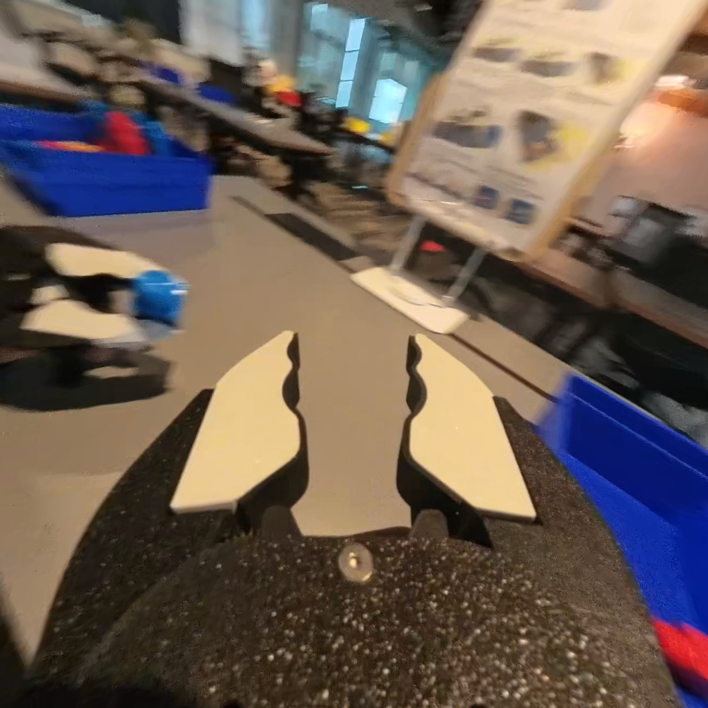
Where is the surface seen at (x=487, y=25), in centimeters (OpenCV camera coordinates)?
(22.8, -56.2, 50.7)

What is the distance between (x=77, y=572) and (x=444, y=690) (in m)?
0.06

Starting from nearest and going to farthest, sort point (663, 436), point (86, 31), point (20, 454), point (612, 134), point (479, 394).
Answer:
point (479, 394)
point (20, 454)
point (663, 436)
point (612, 134)
point (86, 31)

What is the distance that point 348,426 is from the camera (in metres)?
0.34

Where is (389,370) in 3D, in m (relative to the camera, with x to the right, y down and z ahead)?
(0.053, 0.024, 0.442)

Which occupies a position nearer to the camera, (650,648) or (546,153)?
(650,648)

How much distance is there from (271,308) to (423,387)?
0.41 metres

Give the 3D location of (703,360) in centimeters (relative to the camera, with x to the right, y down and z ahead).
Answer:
(154.9, 3.0, 131.9)

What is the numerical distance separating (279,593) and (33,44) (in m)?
5.19

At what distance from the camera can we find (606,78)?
0.45 meters

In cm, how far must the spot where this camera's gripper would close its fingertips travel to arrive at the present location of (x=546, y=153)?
56.2

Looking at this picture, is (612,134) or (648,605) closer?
(648,605)

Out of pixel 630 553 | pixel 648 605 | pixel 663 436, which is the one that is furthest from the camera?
pixel 663 436

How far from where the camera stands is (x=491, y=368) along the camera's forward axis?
1.722 ft

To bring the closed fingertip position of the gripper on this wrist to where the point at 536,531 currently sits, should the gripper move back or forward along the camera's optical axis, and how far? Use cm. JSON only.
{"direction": "back", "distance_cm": 8.7}

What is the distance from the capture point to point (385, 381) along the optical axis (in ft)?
1.37

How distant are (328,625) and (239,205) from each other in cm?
87.3

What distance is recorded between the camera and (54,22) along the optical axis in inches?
170.48

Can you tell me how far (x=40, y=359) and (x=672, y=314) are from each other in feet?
6.87

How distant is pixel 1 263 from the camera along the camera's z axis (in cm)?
21.4

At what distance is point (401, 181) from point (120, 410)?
2.021ft

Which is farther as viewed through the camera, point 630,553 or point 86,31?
point 86,31

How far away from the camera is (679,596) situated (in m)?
0.30

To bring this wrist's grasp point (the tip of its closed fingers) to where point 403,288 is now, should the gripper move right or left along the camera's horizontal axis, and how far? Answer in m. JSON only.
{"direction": "right", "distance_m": 0.109}

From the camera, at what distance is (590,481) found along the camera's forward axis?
15.26 inches

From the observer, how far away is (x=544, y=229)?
0.51 metres

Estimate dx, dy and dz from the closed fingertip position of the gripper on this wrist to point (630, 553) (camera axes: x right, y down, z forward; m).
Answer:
(0.303, 0.228, 0.181)
